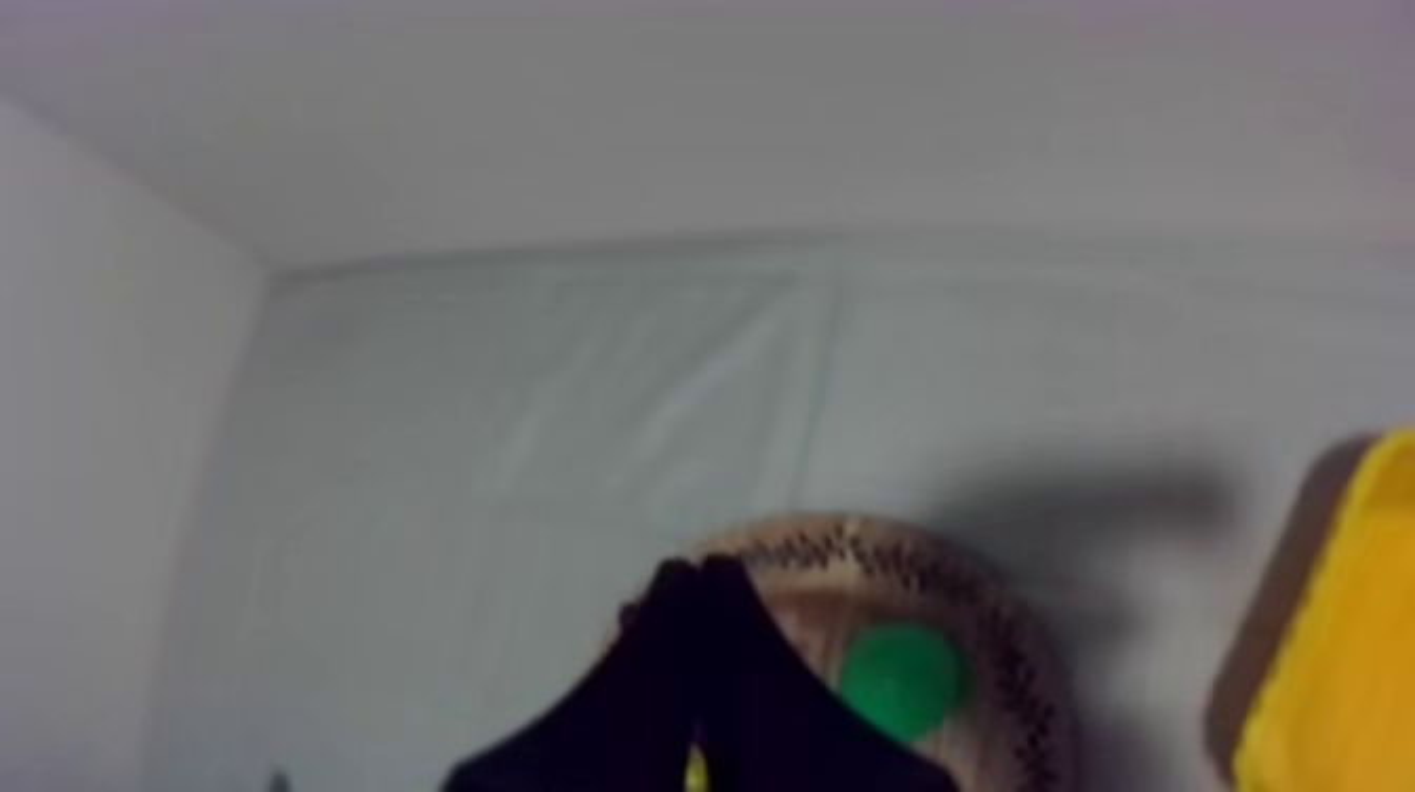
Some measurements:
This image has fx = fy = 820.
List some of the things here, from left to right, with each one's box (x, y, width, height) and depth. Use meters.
- round wooden plate: [695, 514, 383, 278]; 0.468 m
- green ball: [838, 623, 126, 121]; 0.379 m
- yellow object: [1234, 430, 181, 362]; 0.321 m

